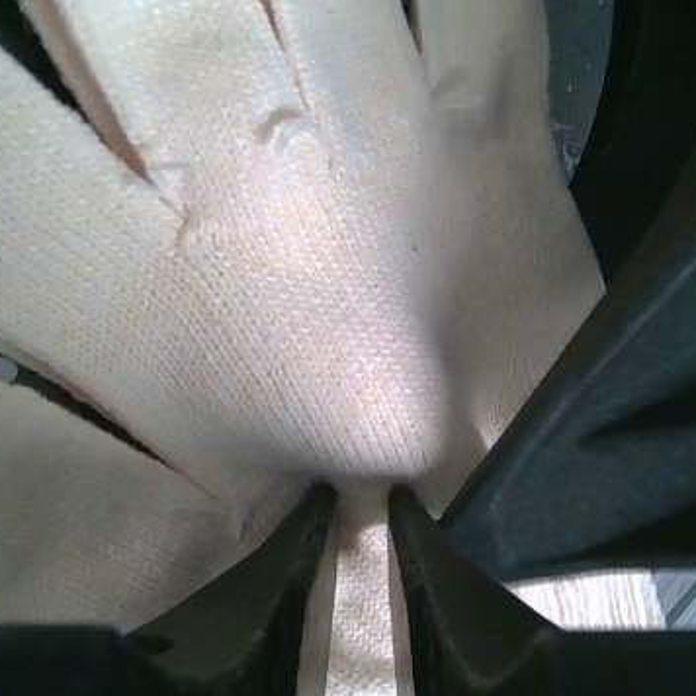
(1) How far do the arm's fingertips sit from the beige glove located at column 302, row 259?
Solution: It's 0.050 m.
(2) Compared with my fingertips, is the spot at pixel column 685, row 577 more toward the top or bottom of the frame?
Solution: The spot at pixel column 685, row 577 is nearer the bottom of the frame than the fingertips.
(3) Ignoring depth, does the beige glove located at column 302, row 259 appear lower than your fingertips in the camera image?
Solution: No.
